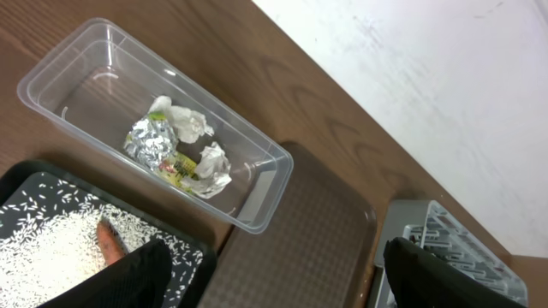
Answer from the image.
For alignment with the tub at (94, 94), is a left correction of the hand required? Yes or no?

yes

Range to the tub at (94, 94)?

390 mm

